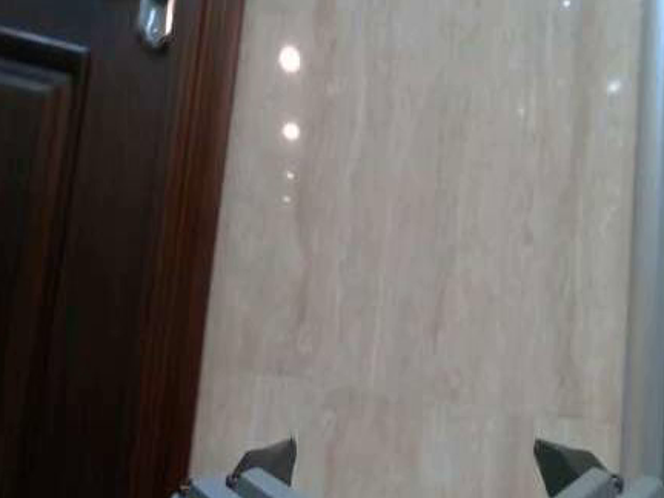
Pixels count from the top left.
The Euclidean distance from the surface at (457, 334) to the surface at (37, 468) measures 19.8 in.
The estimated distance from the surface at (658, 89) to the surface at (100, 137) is 27.9 in.
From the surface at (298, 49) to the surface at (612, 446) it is 20.3 in.
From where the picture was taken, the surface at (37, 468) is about 23.9 in away.
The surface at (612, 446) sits 22.0 in from the camera.
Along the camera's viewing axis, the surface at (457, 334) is 22.0 in out.
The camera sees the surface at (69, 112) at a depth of 25.7 in.
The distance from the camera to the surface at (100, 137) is 25.7 in.
